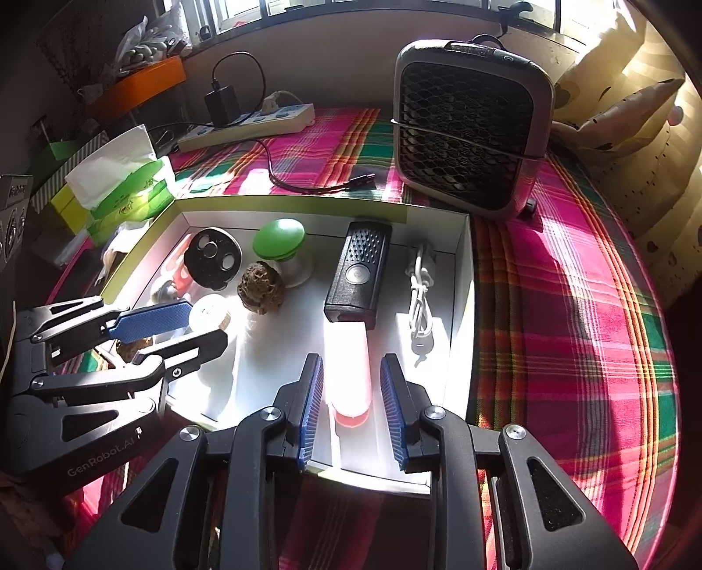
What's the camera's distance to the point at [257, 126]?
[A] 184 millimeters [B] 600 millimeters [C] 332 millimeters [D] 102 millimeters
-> C
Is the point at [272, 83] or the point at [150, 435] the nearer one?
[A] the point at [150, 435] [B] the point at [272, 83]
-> A
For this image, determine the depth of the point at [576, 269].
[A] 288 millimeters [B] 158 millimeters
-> B
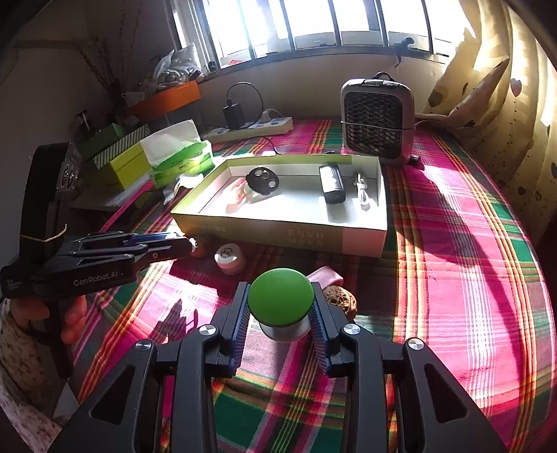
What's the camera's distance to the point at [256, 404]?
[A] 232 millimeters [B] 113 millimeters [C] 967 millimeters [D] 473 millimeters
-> B
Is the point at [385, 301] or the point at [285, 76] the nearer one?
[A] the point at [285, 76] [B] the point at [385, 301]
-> B
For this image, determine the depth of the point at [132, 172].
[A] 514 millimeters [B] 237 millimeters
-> A
